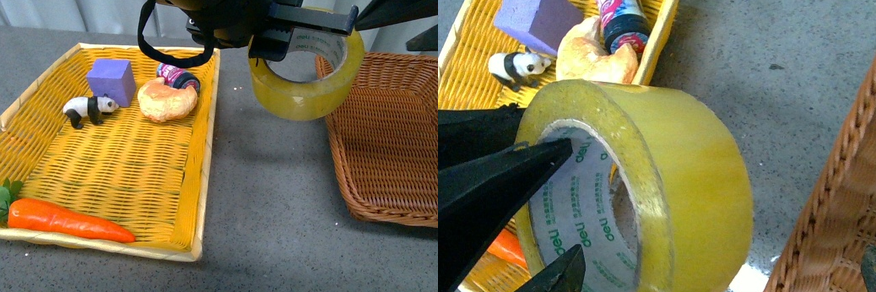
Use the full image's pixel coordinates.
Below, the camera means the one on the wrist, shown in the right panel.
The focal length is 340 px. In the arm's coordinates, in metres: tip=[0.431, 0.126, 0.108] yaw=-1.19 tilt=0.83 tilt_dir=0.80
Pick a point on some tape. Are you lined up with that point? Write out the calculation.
Tape: pixel (671, 183)
Going straight down, the gripper lands at: (736, 254)
Offset right in the image: about -0.012 m
Offset up in the image: about 0.021 m
Image right, in the arm's axes = (cos(yaw), sin(yaw)) = (cos(-1.19), sin(-1.19)) = (0.372, -0.928)
Image up, in the arm's axes = (-sin(yaw), cos(yaw)) = (0.928, 0.372)
Move = offset right * image right + offset up * image up = -0.012 * (0.372, -0.928) + 0.021 * (0.928, 0.372) = (0.015, 0.019) m
Goal = tip + move = (0.431, 0.126) + (0.015, 0.019) = (0.446, 0.145) m
Distance to move = sqrt(0.015^2 + 0.019^2) = 0.024 m
Lined up (within 0.02 m)? 0.024 >= 0.02, so no
